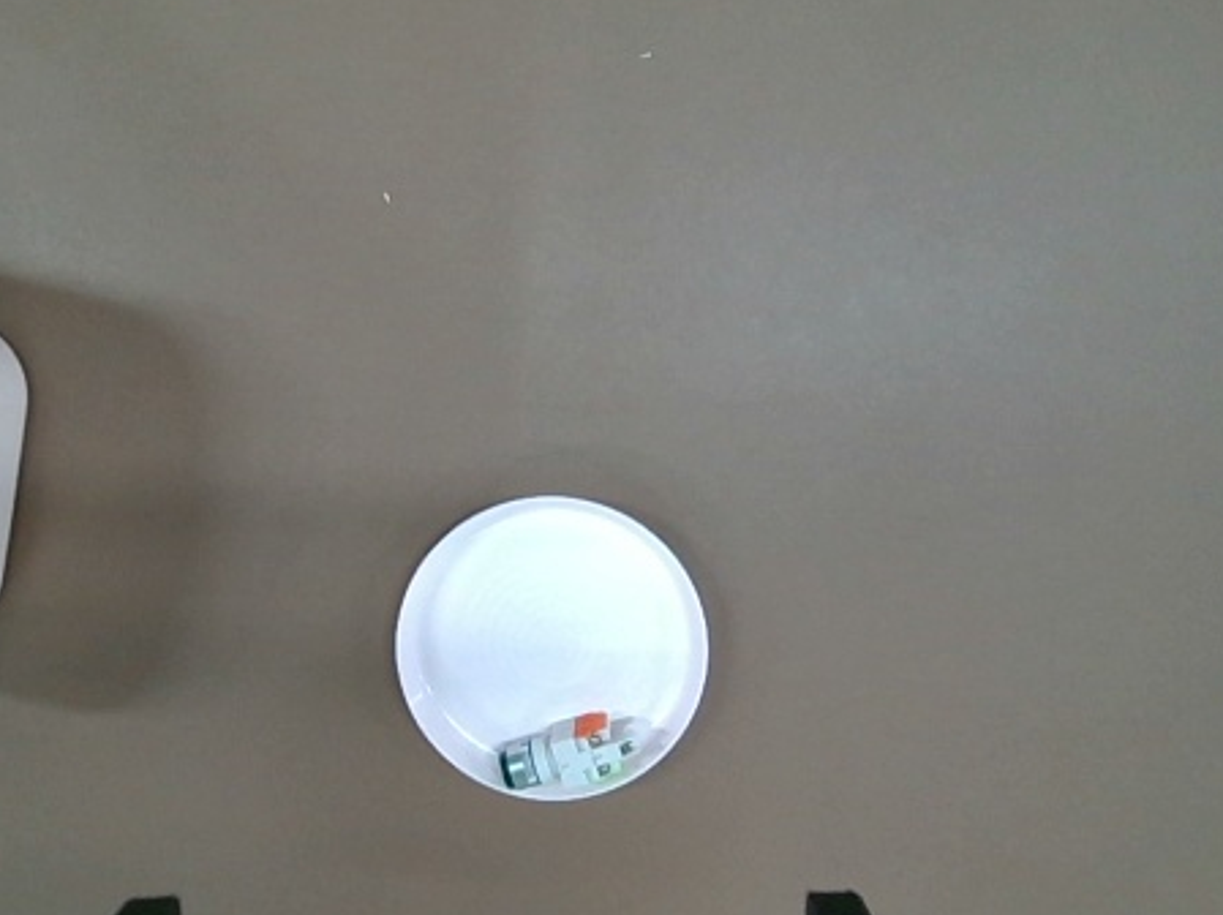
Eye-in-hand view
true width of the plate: 18.4 cm.
